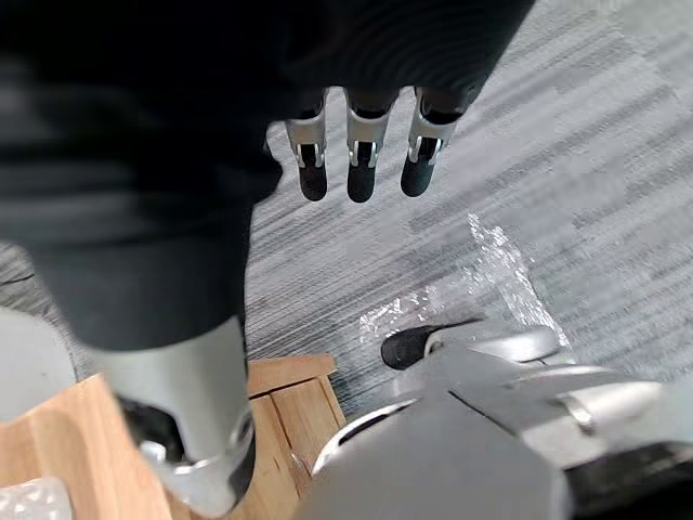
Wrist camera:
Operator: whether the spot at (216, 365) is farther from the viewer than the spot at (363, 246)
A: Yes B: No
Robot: B
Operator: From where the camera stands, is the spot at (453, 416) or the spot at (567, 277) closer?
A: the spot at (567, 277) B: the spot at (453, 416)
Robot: B
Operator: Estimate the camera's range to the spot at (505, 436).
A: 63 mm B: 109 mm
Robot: B
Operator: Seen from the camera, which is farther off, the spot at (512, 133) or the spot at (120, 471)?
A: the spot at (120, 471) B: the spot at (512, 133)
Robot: B
